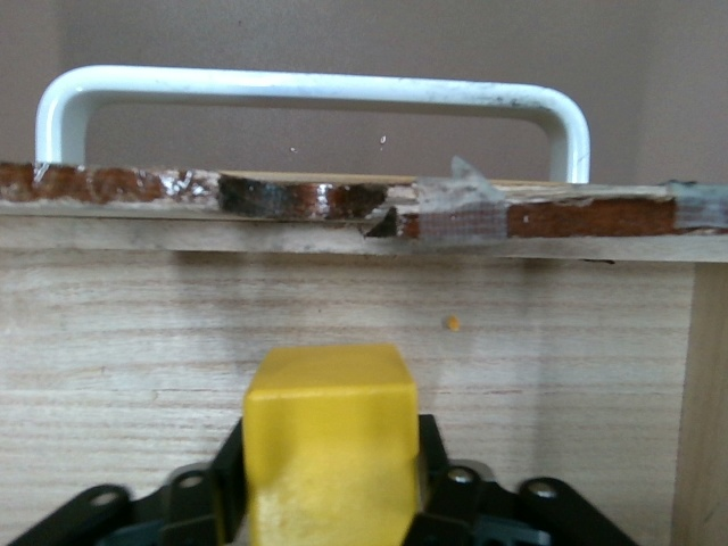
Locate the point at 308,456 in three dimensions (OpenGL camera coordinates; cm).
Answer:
(-1.7, -5.2, -12.6)

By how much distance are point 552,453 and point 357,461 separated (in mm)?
97

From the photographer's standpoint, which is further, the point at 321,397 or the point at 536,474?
the point at 536,474

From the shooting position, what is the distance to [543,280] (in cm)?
16.9

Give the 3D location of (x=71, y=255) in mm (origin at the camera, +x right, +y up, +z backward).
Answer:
(-106, 7, -157)

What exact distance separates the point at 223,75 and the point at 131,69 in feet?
0.086

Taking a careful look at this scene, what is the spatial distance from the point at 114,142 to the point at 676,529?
34.2 cm

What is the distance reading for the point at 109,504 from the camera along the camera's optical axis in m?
0.103

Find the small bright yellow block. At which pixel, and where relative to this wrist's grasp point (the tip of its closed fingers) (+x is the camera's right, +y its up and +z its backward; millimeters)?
[330, 449], offset (0, 9, 38)

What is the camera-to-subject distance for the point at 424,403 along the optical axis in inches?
6.82

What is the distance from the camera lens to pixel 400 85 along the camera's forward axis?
128 mm

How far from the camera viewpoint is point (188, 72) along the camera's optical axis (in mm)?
124

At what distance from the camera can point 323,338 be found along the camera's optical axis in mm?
167

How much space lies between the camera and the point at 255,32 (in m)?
0.251

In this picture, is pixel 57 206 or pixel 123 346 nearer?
pixel 57 206

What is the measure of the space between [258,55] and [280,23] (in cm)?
2.2

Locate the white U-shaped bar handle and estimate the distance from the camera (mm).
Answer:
(313,91), 126 mm

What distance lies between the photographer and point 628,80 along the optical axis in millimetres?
270

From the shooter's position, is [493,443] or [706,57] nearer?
[493,443]
